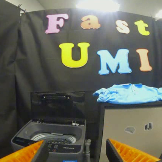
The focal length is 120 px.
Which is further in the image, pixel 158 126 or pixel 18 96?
pixel 18 96

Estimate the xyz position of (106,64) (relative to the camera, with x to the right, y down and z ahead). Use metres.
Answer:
(0.282, -0.209, 1.311)

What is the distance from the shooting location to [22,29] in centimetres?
112.0

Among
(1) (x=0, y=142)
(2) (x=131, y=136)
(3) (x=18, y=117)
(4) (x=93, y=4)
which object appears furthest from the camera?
(4) (x=93, y=4)

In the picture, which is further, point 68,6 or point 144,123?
point 68,6

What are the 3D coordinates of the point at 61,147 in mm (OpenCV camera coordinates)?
(-85, 319, 448)

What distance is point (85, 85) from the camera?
4.217 feet

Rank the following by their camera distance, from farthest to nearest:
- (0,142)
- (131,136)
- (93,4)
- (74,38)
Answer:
(93,4) → (74,38) → (0,142) → (131,136)

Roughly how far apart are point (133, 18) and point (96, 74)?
3.469 feet

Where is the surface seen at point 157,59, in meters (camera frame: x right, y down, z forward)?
(0.935, -0.316, 1.297)

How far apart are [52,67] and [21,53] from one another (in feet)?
1.19

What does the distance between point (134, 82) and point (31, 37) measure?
124.5 centimetres

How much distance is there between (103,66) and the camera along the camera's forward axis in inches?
51.61

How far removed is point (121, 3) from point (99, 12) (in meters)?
1.63

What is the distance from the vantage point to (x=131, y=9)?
2335 millimetres

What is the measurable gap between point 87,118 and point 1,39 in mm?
1241

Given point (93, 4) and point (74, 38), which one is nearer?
point (74, 38)

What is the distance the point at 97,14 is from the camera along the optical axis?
1.36 meters

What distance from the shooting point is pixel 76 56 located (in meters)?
1.31

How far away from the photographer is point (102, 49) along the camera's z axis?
4.359 feet

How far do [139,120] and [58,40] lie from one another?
1213 millimetres

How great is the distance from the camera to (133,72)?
128.6 centimetres

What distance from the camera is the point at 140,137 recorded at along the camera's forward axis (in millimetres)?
433
